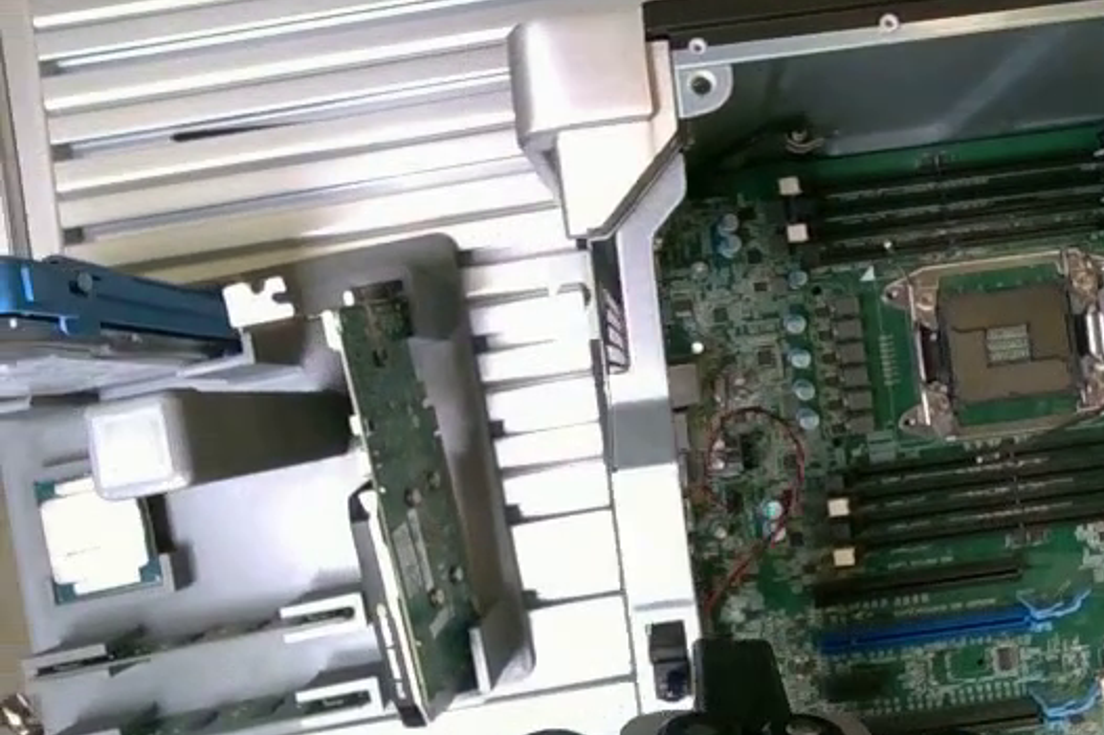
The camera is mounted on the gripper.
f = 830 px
> What would you say the width of the processor chip at 1008,338 is? Answer in meters. Digits only.
0.055
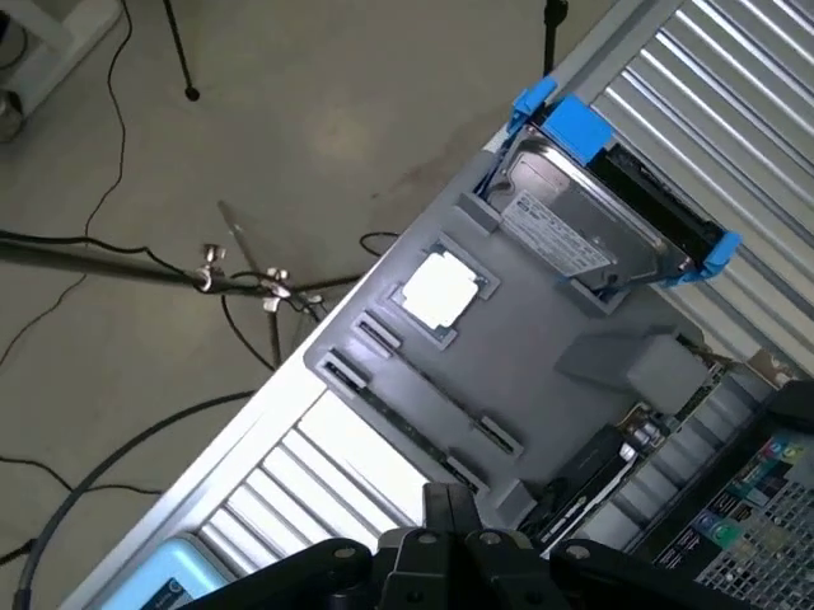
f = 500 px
> What would you say the width of the blue bracket at 572,126 is? Answer in meters. Digits only.
0.026
